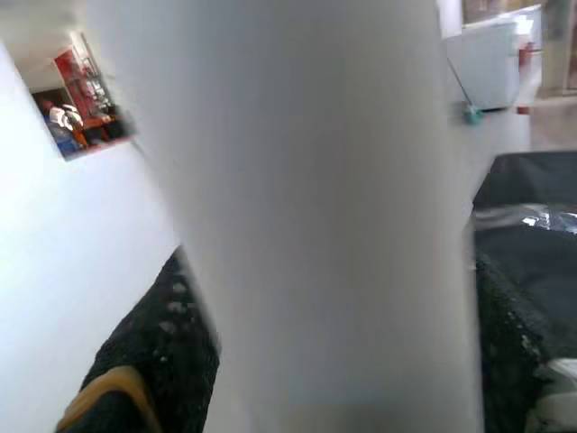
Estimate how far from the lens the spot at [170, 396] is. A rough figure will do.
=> 0.06 meters
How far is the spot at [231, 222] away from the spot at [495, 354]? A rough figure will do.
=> 0.05 meters
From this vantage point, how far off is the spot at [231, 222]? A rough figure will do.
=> 0.06 meters
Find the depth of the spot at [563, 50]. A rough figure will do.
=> 0.81 meters
